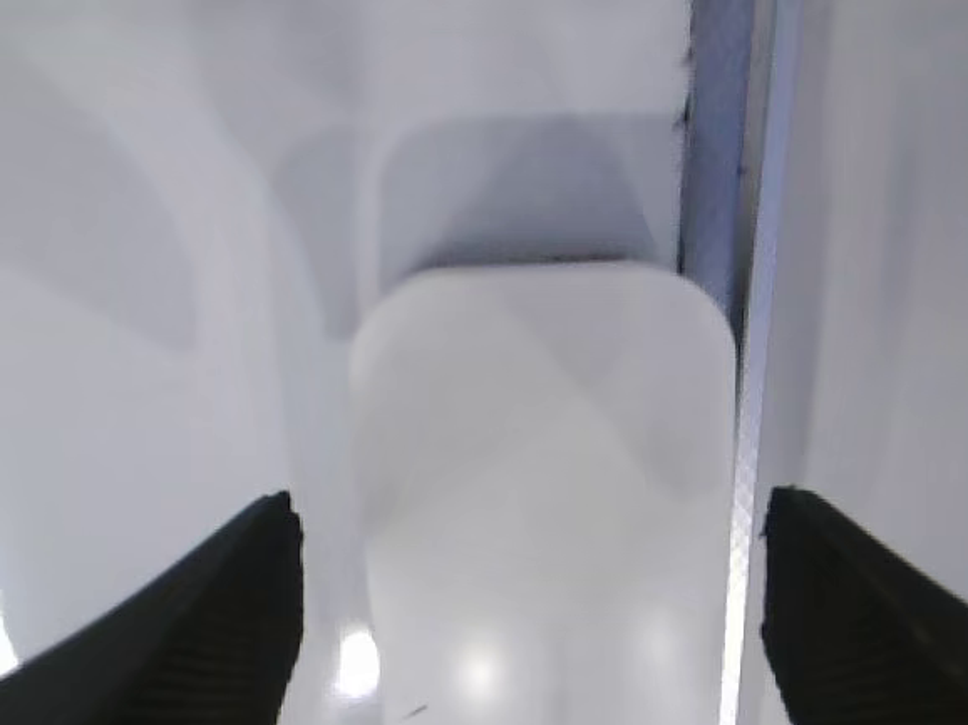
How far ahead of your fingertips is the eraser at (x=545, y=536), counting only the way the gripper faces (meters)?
0.012 m.
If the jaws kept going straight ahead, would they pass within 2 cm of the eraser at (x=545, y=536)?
Yes.
